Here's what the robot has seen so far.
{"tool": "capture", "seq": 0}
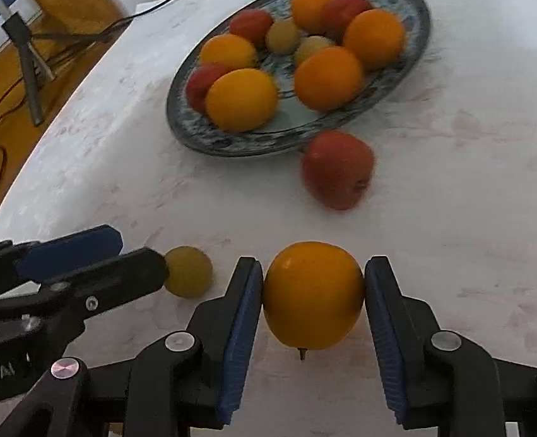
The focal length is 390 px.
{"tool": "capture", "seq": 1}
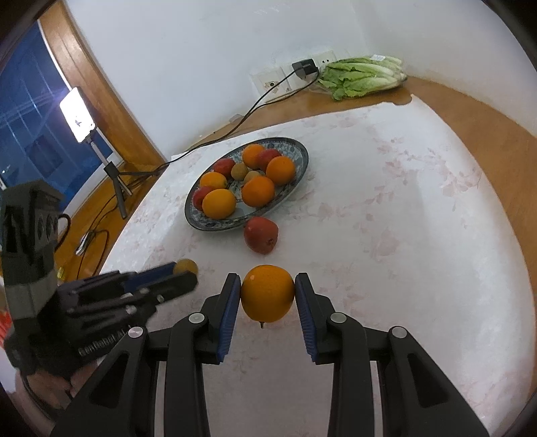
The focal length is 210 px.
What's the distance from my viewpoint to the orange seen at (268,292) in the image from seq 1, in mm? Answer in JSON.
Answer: {"value_mm": 110}
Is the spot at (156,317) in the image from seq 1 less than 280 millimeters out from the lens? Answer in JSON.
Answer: {"value": true}
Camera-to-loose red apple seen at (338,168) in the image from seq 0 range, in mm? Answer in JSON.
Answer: {"value_mm": 150}
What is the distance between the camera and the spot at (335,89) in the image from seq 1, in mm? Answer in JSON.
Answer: {"value_mm": 373}
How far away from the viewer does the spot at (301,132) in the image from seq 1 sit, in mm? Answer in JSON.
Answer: {"value_mm": 315}
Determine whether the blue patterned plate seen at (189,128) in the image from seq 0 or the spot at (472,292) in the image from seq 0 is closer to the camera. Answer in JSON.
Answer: {"value": "spot at (472,292) in the image from seq 0"}
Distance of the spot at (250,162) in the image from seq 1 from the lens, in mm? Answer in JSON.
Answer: {"value_mm": 265}
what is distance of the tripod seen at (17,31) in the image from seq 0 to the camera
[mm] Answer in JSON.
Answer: {"value_mm": 402}
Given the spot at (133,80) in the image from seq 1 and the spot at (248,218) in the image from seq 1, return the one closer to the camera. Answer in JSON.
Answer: {"value": "spot at (248,218) in the image from seq 1"}
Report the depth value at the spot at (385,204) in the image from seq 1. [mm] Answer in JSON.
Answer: {"value_mm": 167}
